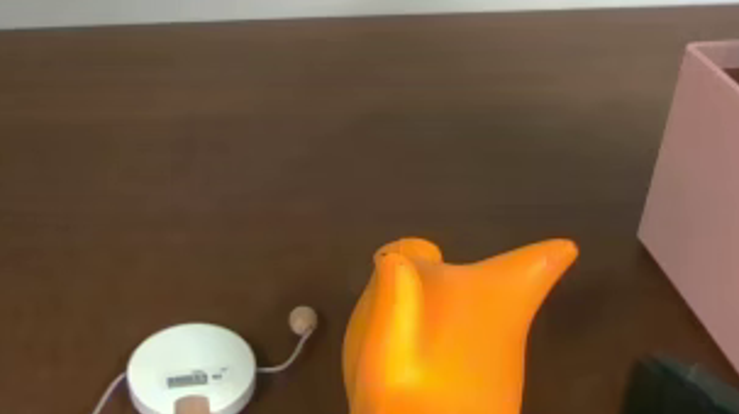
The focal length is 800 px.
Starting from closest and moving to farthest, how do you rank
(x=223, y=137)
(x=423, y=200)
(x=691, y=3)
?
1. (x=423, y=200)
2. (x=223, y=137)
3. (x=691, y=3)

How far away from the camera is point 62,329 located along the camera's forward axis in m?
0.336

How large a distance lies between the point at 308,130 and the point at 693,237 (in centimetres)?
21.6

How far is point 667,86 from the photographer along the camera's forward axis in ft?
1.742

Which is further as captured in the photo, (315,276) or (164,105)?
(164,105)

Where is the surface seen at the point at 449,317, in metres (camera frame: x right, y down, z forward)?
(0.024, 0.035, 0.265)

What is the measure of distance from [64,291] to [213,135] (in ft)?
0.485

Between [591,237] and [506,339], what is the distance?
0.478ft

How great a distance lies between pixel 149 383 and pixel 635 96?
14.13 inches

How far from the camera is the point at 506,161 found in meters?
0.454

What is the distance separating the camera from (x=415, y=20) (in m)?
0.610

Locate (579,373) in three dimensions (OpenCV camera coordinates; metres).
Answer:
(0.080, 0.064, 0.334)

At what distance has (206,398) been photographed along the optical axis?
299mm

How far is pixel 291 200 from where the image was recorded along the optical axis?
0.419 m

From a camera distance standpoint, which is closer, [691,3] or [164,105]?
[164,105]

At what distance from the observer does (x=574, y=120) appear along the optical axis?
493 millimetres

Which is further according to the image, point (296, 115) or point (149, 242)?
point (296, 115)

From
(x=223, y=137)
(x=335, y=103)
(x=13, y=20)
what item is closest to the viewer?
(x=223, y=137)

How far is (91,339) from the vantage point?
0.331m

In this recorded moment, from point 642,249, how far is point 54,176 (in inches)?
12.06

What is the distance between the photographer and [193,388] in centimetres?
30.2

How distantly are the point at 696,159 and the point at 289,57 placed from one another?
0.959 feet

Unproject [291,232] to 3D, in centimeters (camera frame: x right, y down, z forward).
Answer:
(-4.0, 1.2, 39.6)
